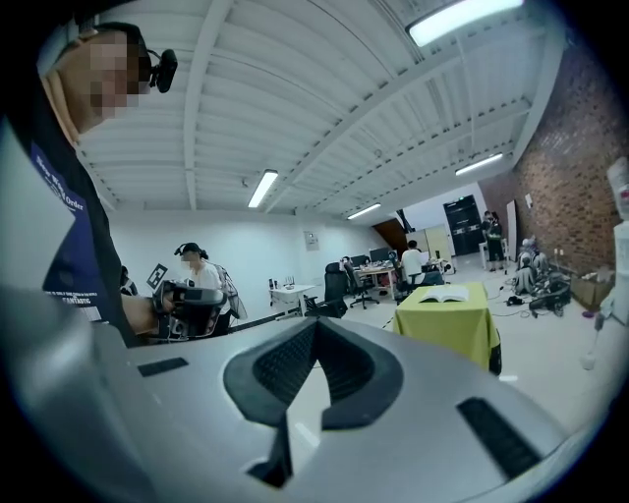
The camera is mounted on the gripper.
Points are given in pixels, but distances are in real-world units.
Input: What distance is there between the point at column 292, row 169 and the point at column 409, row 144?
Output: 225 centimeters.
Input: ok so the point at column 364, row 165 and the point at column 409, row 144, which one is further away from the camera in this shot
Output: The point at column 364, row 165.
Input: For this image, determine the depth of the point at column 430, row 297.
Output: 90 centimeters.
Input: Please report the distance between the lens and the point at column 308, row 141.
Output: 199 centimeters.
